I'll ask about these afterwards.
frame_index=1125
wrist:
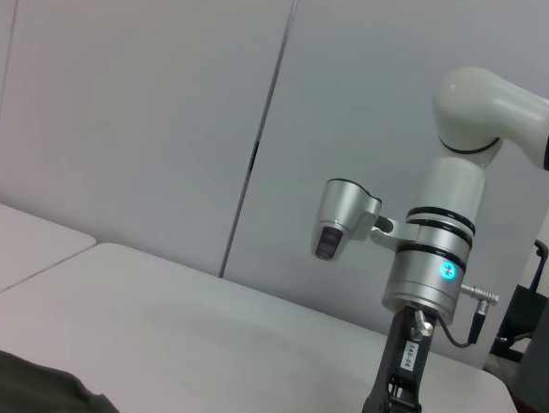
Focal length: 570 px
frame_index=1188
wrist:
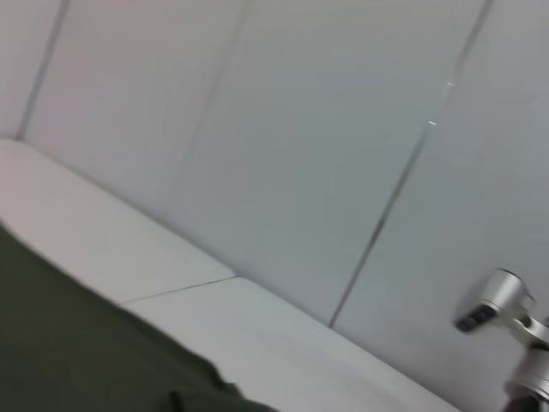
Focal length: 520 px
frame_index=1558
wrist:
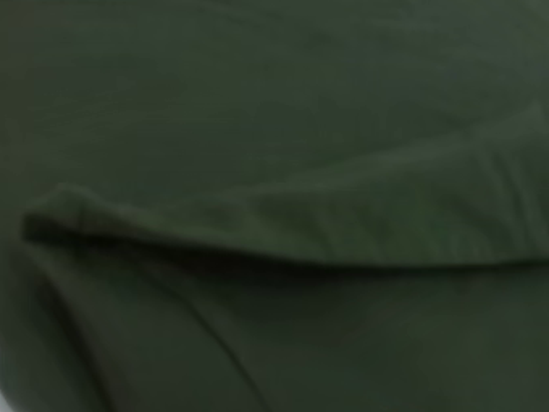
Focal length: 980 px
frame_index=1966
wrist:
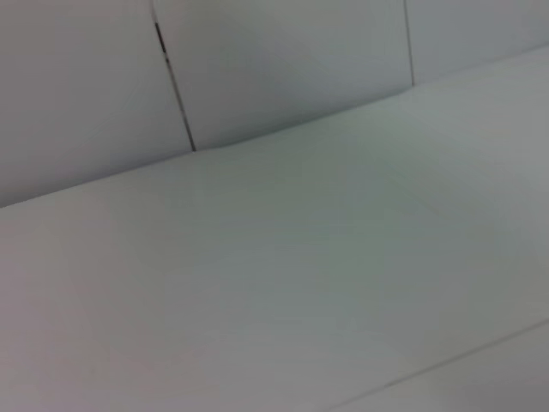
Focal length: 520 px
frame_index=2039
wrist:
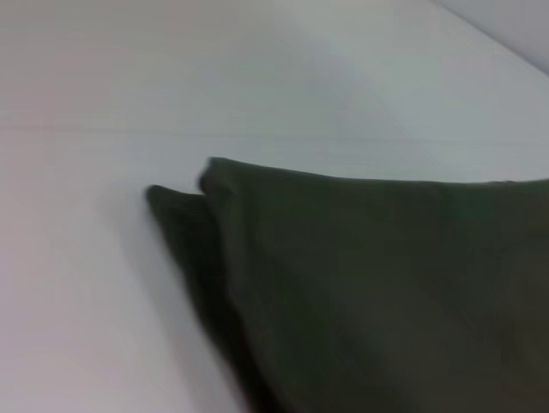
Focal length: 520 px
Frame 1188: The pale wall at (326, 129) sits 86 centimeters from the camera.
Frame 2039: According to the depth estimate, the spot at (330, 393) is 26 centimeters from the camera.
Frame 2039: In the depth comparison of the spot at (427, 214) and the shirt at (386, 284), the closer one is the shirt at (386, 284).
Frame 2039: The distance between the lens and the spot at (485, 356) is 31 centimeters.
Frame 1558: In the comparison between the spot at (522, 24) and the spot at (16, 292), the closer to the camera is the spot at (16, 292).
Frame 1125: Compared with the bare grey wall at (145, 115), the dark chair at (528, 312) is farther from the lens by 130 centimeters.
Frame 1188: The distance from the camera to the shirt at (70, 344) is 51 centimeters.
